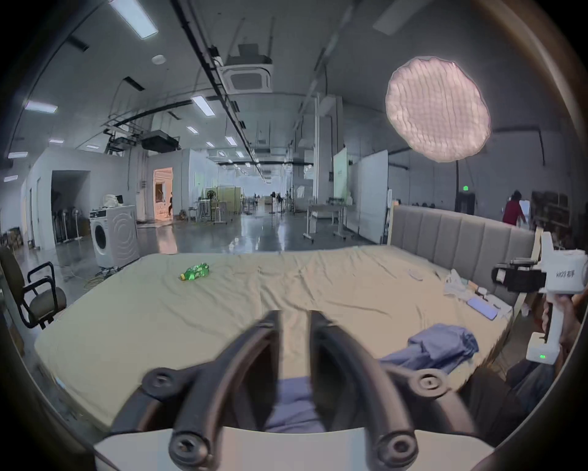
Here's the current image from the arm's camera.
the surface at (408, 363) range from camera (inches):
10.8
the surface at (265, 144) range from camera (inches):
289.5
the surface at (415, 130) range from camera (inches):
40.0
the surface at (216, 337) range from camera (inches):
16.2
